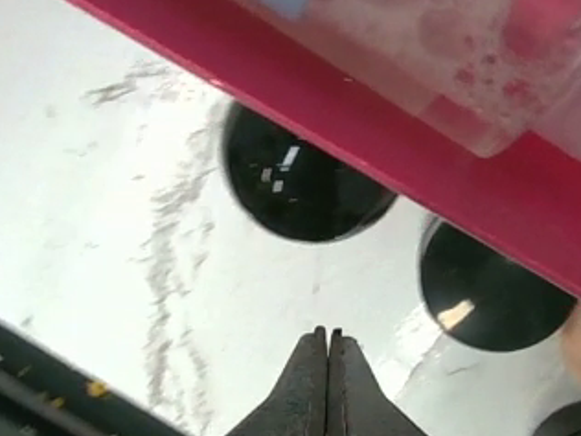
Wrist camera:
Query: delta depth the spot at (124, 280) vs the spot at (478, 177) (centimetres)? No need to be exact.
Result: 16 cm
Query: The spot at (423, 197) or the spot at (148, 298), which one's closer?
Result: the spot at (423, 197)
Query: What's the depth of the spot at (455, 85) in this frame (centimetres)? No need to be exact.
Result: 9 cm
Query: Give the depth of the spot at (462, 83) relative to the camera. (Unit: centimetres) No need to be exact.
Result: 8 cm
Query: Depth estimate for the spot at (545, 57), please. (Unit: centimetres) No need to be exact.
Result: 8 cm
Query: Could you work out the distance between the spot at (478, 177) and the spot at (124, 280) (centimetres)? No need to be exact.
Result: 18 cm
